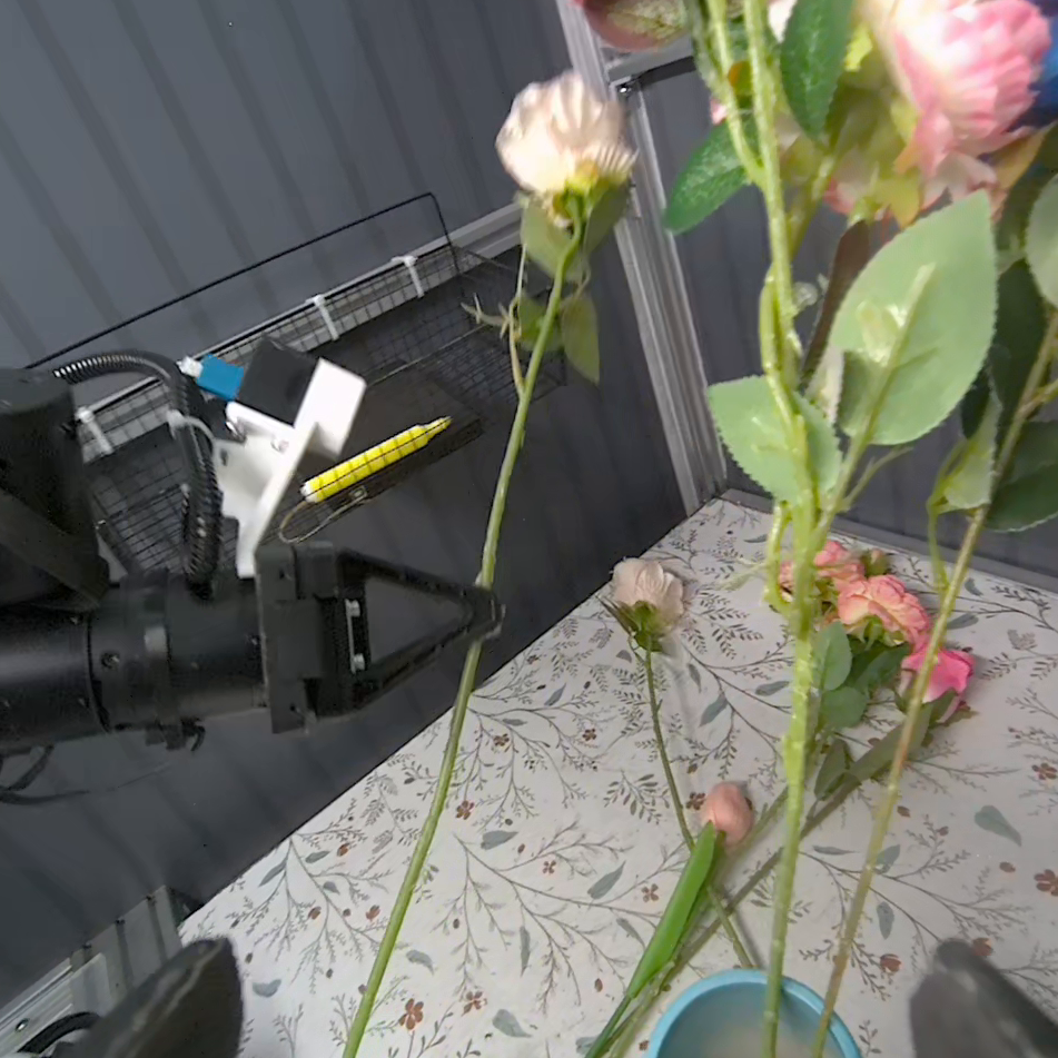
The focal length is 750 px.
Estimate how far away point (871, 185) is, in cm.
19.1
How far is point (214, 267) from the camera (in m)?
0.626
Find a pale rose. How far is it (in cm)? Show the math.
Position in the image: (562, 139)
Opposite edges: (499, 155), (623, 118)
Span in the image = √((623 − 499)² + (155 − 118)²) = 129 px
Physical span ≈ 6.3 cm
Depth = focal length × physical span ÷ span in the image = 750 × 6.3 ÷ 129 = 36.6 cm
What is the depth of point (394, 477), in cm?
59.3
